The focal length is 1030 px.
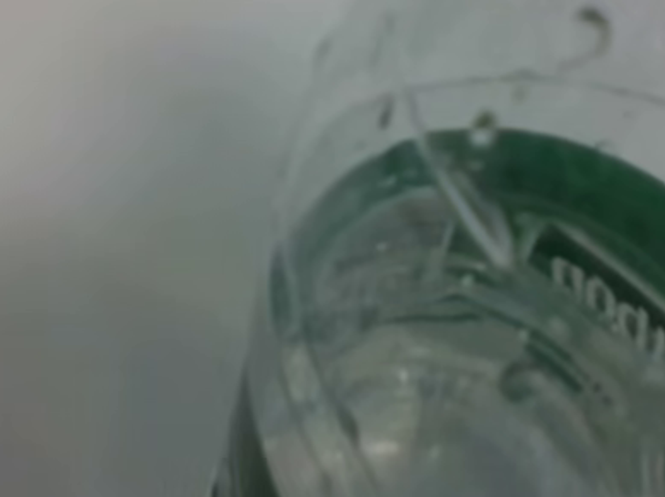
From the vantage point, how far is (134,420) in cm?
15.9

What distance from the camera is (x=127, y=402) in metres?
0.160

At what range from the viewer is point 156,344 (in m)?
0.166

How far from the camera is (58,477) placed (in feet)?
0.499

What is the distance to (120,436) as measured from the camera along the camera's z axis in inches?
6.19

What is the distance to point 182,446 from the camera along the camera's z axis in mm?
158

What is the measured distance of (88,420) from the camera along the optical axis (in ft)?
0.517

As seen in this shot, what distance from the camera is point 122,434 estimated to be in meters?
0.157

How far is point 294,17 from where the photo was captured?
216 mm

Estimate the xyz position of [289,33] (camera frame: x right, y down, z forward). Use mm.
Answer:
(-9, -45, 213)
